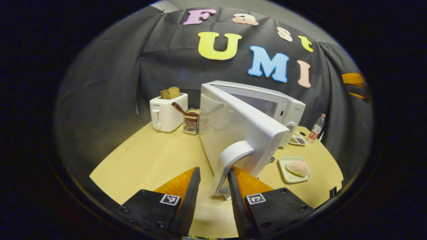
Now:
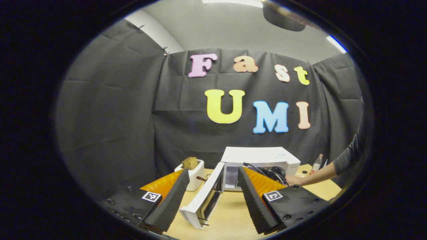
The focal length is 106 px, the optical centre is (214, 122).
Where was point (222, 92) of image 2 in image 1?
[217, 34]
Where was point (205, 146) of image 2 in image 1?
[192, 83]
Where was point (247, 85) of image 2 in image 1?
[244, 33]
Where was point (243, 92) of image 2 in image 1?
[239, 36]
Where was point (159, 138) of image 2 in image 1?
[143, 79]
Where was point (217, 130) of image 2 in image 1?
[207, 67]
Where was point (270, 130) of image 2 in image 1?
[267, 75]
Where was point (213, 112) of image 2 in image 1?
[204, 49]
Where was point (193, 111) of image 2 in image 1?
[183, 48]
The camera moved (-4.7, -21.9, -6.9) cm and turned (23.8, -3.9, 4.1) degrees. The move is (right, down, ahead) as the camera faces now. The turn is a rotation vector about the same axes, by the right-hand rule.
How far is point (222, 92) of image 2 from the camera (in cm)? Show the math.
Match in image 1: (217, 34)
Lens distortion: too large to triangulate
Depth ≈ 92.7 cm
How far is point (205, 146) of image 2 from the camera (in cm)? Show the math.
Match in image 1: (192, 83)
Lens distortion: too large to triangulate
Depth ≈ 89.7 cm
